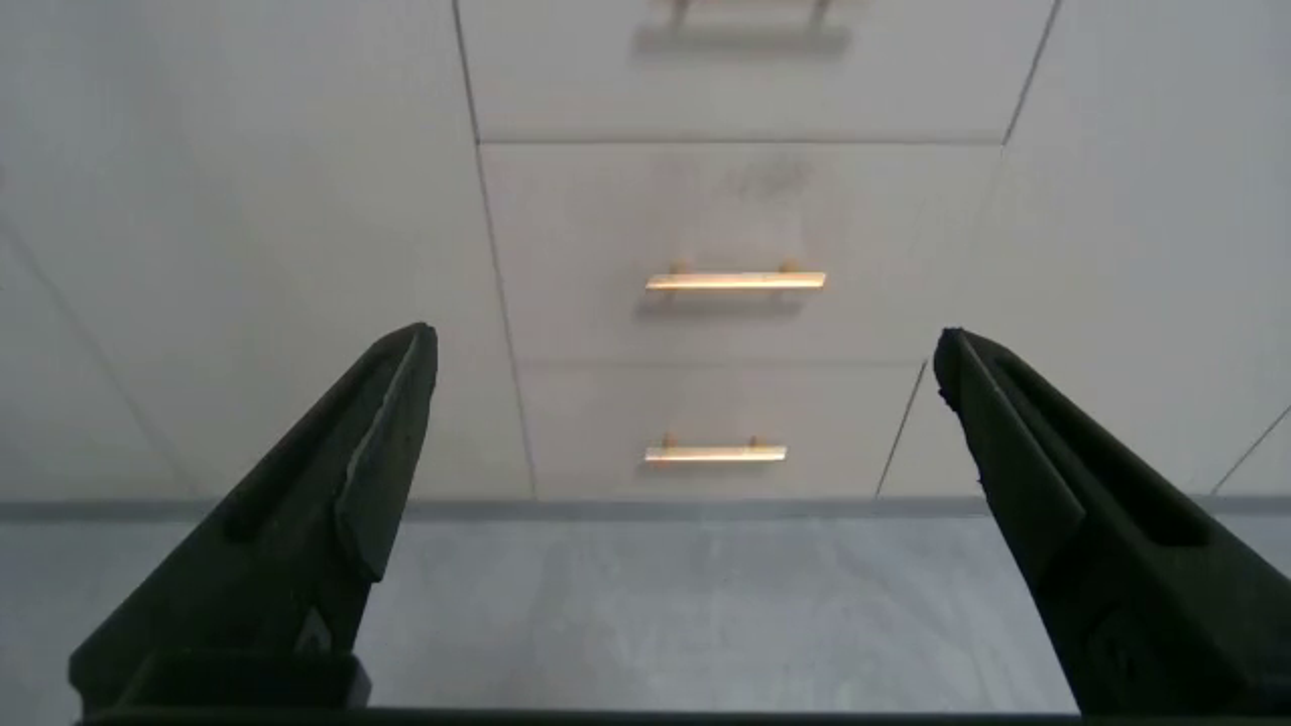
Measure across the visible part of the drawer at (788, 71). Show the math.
True span ≈ 40.1 cm
Edge pixels: (471, 71), (1027, 71)
Span in the image = 1027 - 471 = 556 px
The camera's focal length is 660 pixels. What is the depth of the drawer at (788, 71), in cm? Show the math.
Depth = focal length × true span / span in the image = 660 × 40.1 / 556 = 47.6 cm
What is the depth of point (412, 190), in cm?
52.0
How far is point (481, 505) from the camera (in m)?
0.87
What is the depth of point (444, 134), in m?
0.49
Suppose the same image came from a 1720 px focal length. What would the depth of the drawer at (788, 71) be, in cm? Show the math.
Depth = focal length × true span / span in the image = 1720 × 40.1 / 556 = 124.1 cm
